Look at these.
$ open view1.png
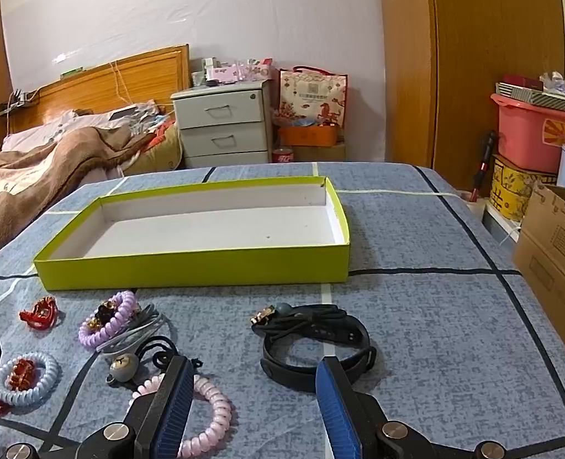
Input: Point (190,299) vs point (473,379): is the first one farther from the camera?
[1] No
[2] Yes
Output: 2
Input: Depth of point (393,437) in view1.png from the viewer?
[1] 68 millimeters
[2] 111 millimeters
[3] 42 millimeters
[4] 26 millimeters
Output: 1
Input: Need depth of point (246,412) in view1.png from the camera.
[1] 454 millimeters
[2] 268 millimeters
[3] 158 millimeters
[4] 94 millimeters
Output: 3
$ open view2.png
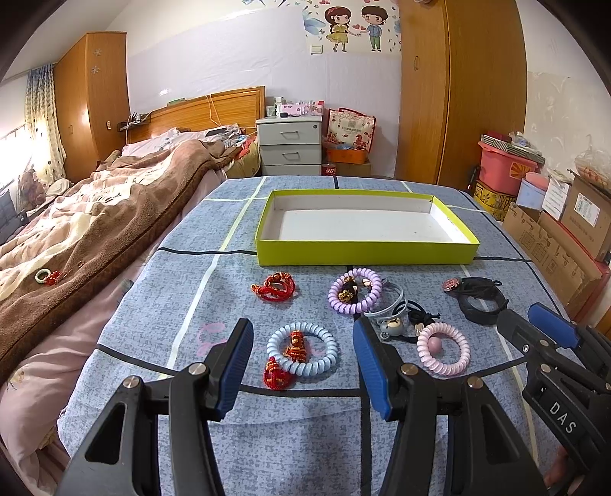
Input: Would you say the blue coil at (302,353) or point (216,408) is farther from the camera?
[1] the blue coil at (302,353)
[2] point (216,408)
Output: 1
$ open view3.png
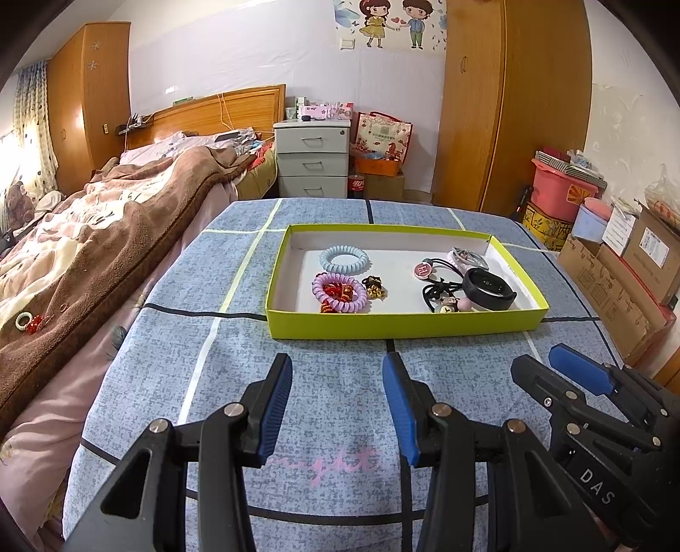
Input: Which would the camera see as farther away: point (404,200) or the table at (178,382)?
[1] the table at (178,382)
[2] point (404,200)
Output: 2
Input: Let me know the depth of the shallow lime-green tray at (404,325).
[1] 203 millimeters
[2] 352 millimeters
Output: 1
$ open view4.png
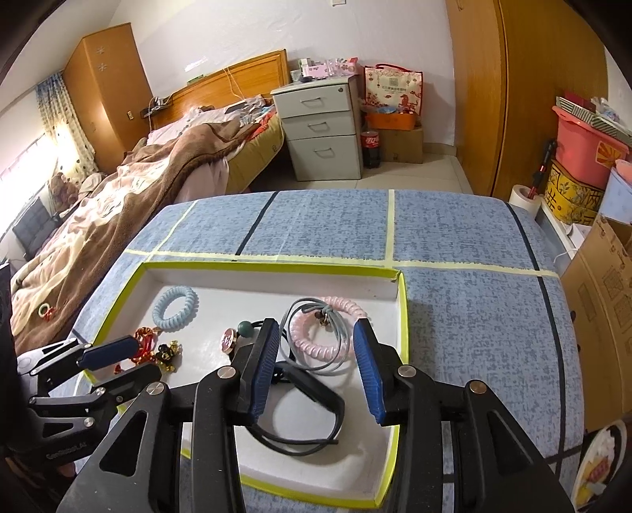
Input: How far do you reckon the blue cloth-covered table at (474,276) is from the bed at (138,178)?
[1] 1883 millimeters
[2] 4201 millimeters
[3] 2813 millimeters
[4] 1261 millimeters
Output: 4
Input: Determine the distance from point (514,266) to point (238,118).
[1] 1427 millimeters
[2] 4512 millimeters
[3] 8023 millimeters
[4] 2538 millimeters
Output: 1
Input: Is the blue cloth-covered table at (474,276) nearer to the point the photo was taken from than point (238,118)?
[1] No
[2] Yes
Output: 2
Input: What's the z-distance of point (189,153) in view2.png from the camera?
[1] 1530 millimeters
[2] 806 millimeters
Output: 2
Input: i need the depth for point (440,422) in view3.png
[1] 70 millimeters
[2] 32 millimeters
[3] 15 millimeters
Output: 1
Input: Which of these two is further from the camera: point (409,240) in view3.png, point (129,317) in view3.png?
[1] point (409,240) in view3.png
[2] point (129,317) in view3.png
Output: 2
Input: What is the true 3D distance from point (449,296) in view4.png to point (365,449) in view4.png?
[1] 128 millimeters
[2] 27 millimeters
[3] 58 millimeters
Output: 1
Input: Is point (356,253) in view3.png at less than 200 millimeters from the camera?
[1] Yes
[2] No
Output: 2
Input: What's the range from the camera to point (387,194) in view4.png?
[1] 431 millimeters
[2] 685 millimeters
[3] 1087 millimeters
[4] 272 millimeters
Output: 4
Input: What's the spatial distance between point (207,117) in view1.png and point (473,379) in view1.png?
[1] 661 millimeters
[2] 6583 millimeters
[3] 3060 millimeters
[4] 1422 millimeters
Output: 4
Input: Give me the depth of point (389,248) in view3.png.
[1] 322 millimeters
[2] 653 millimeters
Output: 1
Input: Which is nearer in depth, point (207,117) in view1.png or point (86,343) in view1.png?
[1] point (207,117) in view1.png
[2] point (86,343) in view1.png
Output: 2
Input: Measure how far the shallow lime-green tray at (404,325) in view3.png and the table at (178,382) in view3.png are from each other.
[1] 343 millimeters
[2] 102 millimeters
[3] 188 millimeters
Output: 3
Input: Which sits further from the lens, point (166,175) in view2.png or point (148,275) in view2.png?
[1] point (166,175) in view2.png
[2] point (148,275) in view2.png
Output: 1
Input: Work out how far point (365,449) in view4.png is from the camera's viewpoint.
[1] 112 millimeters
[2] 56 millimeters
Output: 1
